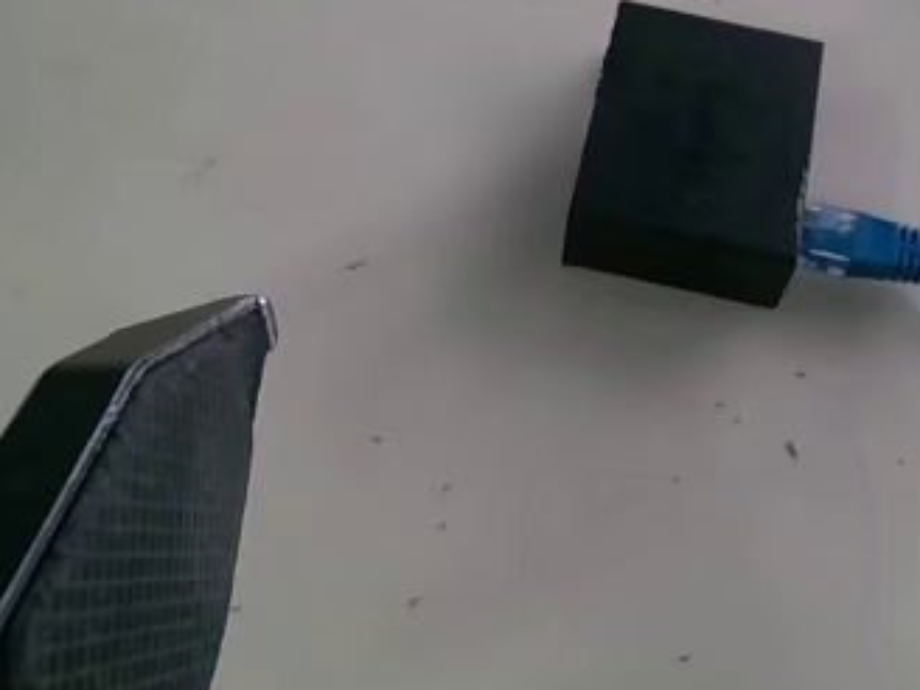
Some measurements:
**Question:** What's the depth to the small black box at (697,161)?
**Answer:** 21.1 centimeters.

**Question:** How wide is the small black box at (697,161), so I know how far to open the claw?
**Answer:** 4.2 centimeters wide.

